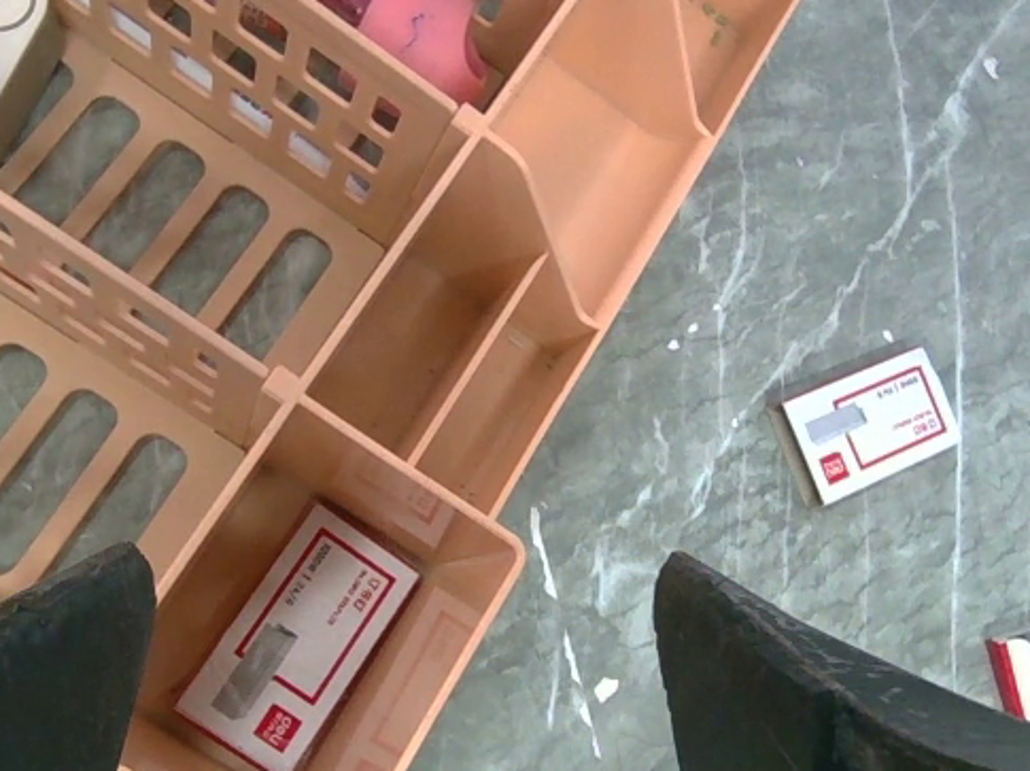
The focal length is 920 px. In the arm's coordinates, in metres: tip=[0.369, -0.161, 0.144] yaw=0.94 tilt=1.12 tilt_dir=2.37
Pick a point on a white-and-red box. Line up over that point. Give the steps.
White-and-red box: pixel (272, 678)
Where the gripper would land: (307, 605)
Error right in the image ~ -0.008 m
Error up in the image ~ -0.021 m
Image right, in the arm's axes = (cos(yaw), sin(yaw)) = (cos(0.94), sin(0.94)) = (0.590, 0.808)
Image up, in the arm's axes = (-sin(yaw), cos(yaw)) = (-0.808, 0.590)
Move = error right * image right + error up * image up = -0.008 * (0.590, 0.808) + (-0.021) * (-0.808, 0.590) = (0.012, -0.019) m
Goal = tip + move = (0.369, -0.161) + (0.012, -0.019) = (0.381, -0.180) m
Distance to move = sqrt(0.012**2 + (-0.019)**2) = 0.022 m
Lined up to begin with (within 0.02 m)? 0.022 >= 0.02, so no
